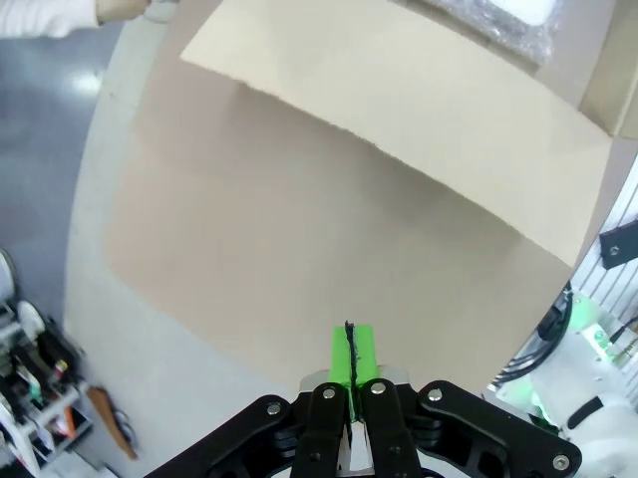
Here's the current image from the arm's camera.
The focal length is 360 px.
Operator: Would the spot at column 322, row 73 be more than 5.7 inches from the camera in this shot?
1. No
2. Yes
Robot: 2
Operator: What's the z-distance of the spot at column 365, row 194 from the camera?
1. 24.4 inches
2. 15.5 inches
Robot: 2
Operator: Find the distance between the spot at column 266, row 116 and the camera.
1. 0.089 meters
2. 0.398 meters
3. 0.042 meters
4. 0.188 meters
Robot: 2
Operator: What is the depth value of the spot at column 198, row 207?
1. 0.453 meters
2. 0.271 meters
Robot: 1
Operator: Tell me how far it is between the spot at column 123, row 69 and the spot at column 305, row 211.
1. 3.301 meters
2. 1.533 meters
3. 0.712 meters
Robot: 2
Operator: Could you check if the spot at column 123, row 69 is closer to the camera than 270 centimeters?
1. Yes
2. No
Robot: 1
